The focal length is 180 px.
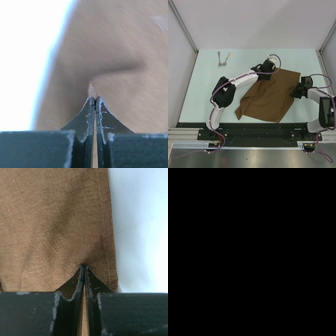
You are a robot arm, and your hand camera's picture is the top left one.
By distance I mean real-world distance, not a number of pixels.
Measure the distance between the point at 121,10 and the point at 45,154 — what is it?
0.20 metres

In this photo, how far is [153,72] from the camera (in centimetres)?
20.3

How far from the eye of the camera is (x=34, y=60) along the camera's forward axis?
0.20 metres

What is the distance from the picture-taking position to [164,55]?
0.20m

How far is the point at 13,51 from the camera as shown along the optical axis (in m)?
0.20

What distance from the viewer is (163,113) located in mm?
207

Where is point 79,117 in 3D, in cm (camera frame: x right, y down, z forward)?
(-0.3, 1.9, 10.0)

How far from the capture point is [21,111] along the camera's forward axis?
8.18 inches

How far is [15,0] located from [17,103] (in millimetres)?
117

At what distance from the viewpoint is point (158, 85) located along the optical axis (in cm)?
20.4

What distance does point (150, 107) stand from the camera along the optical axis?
207 millimetres

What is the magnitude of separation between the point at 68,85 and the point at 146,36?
0.11m

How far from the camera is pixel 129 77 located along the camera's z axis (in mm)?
204

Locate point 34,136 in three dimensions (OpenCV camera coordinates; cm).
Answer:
(-1.0, 1.0, 3.4)

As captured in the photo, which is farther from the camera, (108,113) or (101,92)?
(101,92)

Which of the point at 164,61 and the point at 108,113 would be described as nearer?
the point at 108,113

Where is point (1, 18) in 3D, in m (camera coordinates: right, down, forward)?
(-0.094, -0.074, 0.200)

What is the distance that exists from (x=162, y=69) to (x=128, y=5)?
8.6cm

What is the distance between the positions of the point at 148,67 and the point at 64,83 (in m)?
0.10

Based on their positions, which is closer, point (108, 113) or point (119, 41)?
point (108, 113)
